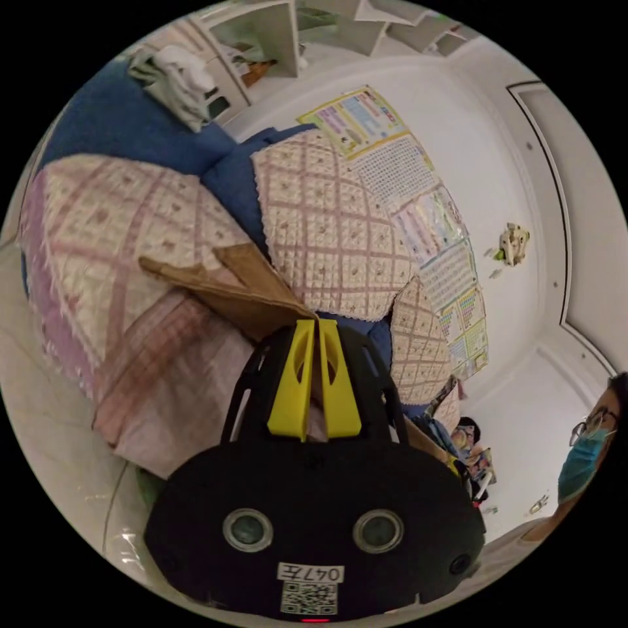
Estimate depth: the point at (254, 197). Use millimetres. 866mm.
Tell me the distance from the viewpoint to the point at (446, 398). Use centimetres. Roughly 203.0cm from the viewpoint.
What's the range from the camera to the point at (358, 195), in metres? The point at (358, 195) sits about 1.068m away.
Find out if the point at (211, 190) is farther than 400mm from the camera yes
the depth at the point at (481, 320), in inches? 82.8in, roughly.
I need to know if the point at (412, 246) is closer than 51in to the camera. no
